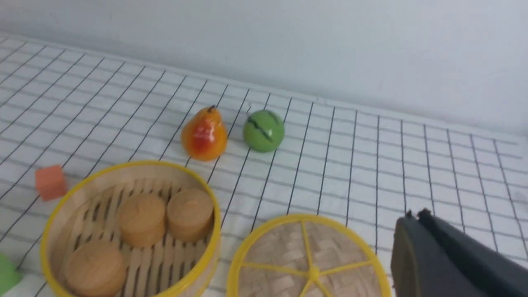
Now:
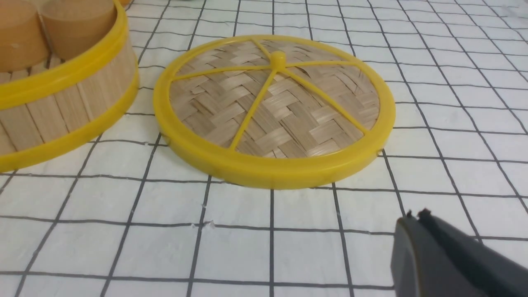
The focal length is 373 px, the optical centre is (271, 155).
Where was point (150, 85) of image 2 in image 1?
[226, 258]
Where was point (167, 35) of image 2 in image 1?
[243, 198]
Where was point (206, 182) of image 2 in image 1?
out of view
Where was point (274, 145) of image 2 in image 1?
out of view
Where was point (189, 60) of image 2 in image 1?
[255, 242]
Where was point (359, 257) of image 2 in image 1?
out of view
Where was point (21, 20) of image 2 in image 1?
[155, 222]
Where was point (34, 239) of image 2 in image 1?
out of view
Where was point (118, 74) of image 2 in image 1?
[209, 268]
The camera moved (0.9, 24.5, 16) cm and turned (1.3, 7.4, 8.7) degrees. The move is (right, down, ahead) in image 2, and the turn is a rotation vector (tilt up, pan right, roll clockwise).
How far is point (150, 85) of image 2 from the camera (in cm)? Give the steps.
Same point in image 1: (226, 258)
Lens distortion: small
Without the rotation = (226, 258) rotated by (-1.3, -7.4, -8.7) degrees = (193, 279)
Parallax in y = 279 − 85 = 194 px
Pixels from centre = 279 − 155 = 124 px
Depth = (focal length × move down − pixels from centre × move ahead) / parallax = (373 × 24.5 − 124 × 16) / 194 = (9138.5 − 1984) / 194 = 7154.5 / 194 = 36.9 cm
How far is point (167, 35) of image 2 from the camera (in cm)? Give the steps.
Same point in image 1: (243, 198)
Lens distortion: small
Without the rotation = (243, 198) rotated by (-1.3, -7.4, -8.7) degrees = (202, 215)
Parallax in y = 215 − 35 = 180 px
Pixels from centre = 215 − 155 = 60 px
Depth = (focal length × move down − pixels from centre × move ahead) / parallax = (373 × 24.5 − 60 × 16) / 180 = (9138.5 − 960) / 180 = 8178.5 / 180 = 45.4 cm
